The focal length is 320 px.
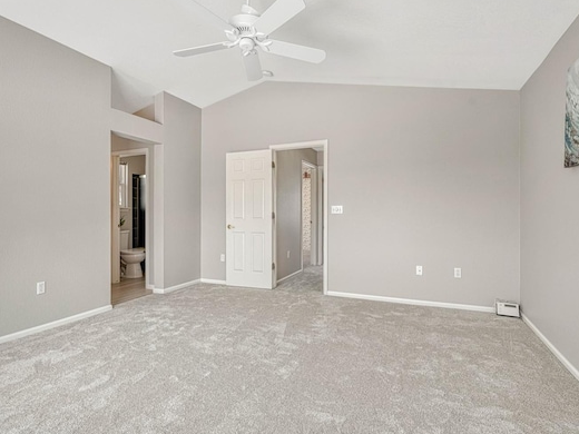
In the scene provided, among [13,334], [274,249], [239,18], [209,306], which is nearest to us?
[239,18]

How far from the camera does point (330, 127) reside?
4.38m

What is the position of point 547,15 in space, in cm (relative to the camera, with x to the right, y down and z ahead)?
(183, -143, 232)

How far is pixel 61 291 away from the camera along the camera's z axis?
3.09 metres

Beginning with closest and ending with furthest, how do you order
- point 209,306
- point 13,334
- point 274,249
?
1. point 13,334
2. point 209,306
3. point 274,249

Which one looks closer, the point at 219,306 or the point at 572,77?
the point at 572,77

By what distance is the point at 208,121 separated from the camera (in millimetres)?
5132

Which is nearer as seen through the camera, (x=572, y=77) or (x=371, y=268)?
(x=572, y=77)

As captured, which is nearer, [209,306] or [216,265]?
[209,306]

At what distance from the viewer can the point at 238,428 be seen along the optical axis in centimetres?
158

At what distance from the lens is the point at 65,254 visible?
3133 millimetres

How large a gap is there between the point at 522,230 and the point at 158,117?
471cm

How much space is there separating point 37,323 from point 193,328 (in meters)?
1.43

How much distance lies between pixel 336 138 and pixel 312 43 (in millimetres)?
1357

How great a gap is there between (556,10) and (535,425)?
2647 mm

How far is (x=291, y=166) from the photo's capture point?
5.72 m

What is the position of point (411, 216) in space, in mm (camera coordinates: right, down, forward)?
(1512, -2, 3961)

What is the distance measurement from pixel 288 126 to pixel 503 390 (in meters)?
3.82

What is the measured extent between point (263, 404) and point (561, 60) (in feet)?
10.8

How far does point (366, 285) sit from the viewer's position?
4157mm

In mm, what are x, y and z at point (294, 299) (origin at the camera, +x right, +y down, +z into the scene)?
(64, 1088, 4112)

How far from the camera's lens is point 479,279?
12.1ft

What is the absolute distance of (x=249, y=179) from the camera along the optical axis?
15.8 ft
